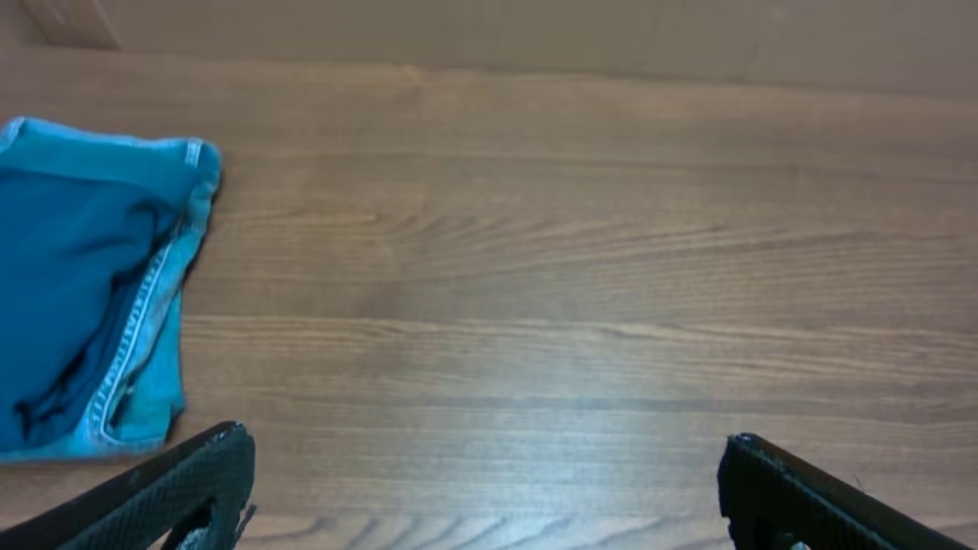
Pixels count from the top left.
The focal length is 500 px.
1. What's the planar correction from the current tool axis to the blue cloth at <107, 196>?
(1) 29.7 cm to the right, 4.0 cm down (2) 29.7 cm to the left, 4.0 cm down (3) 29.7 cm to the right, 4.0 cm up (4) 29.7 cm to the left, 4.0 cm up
2
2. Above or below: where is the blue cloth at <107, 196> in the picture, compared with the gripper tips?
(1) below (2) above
2
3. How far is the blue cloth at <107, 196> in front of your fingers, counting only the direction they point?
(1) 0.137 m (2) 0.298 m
2
